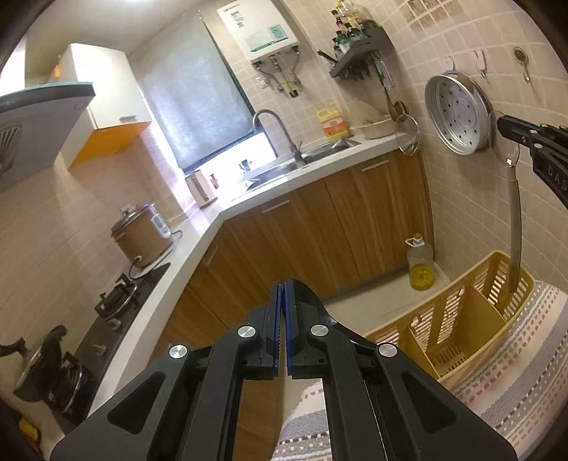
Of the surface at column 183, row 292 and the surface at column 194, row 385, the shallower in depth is the surface at column 194, row 385.
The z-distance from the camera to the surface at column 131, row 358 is 33.9 cm.
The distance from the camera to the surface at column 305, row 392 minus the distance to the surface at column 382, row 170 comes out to -63.9 cm.
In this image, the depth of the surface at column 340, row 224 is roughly 104.5 cm.
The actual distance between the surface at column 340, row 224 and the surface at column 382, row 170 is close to 33.8 cm.
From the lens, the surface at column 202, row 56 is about 107.5 cm away.
